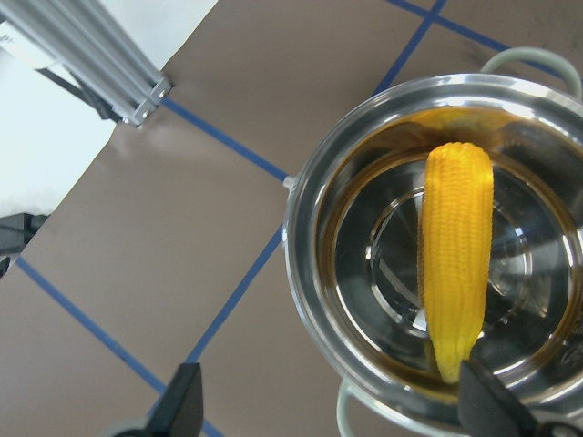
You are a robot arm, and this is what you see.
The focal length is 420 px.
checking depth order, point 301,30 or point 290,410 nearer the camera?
point 290,410
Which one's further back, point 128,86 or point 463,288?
point 128,86
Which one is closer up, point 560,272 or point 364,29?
point 560,272
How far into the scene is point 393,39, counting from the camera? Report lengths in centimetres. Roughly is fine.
46
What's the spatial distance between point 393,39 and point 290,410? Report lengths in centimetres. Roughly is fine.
39
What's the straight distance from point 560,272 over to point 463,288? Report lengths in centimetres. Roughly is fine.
9
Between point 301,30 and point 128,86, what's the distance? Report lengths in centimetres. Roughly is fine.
20
